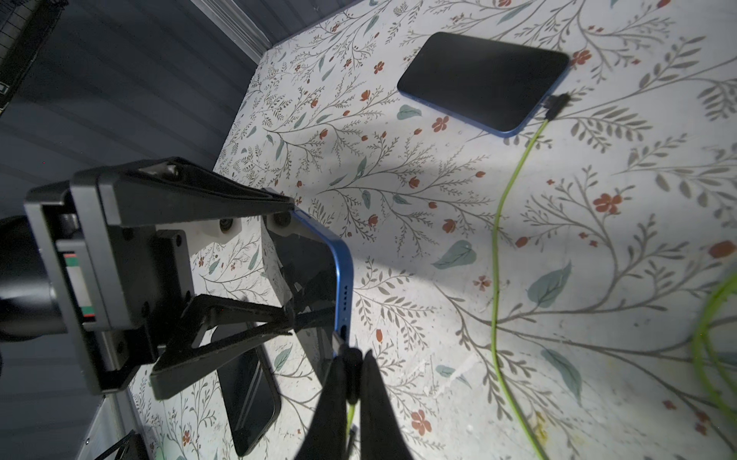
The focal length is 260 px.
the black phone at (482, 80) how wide 3 in, roughly.
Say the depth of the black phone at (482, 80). 9 in, roughly.
